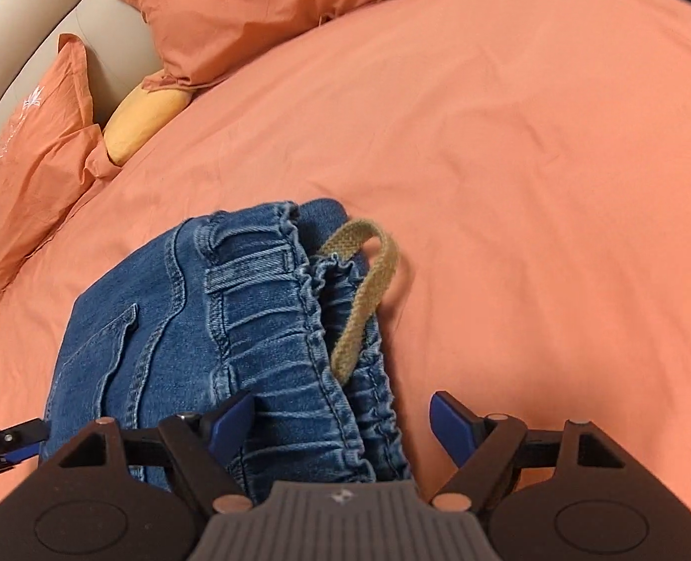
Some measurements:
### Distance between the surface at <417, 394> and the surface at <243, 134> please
14.0 inches

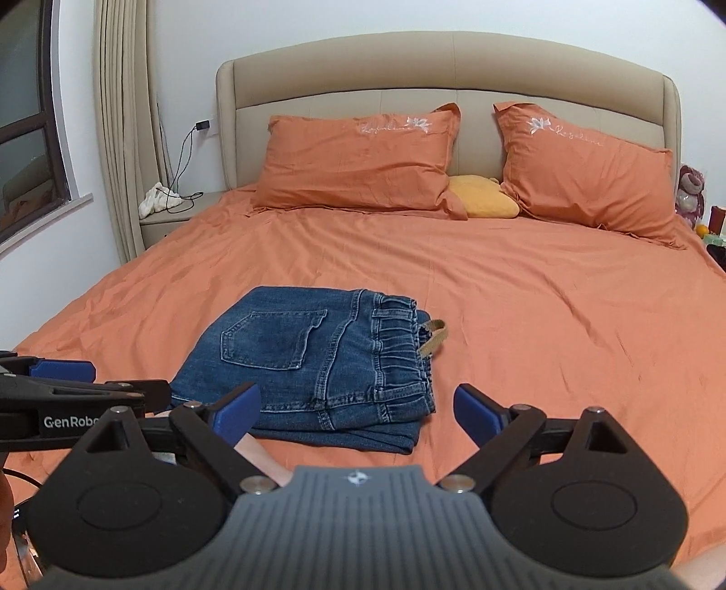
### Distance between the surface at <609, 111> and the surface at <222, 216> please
57.6 inches

